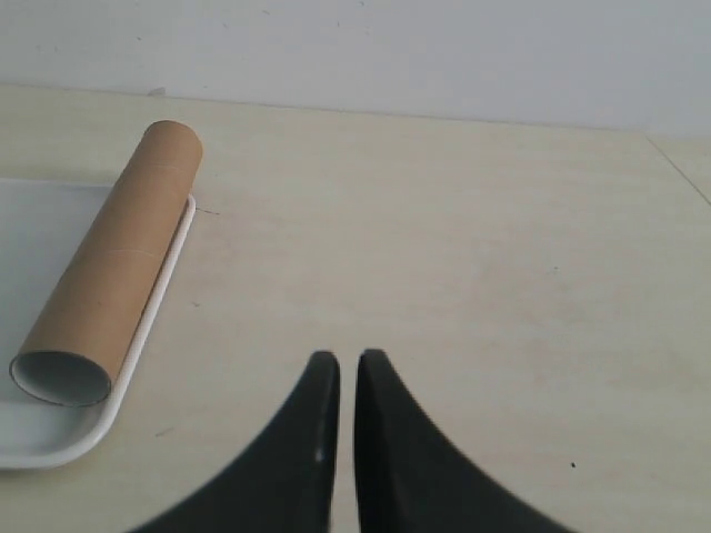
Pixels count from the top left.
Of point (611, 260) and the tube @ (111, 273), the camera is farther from point (611, 260).
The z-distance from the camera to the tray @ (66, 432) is 29 cm.
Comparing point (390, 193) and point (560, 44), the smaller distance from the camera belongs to point (390, 193).
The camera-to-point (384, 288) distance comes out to 40 cm.
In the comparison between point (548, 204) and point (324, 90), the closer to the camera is point (548, 204).
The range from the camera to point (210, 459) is 28 cm.
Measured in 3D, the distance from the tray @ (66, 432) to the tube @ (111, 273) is 9 cm.
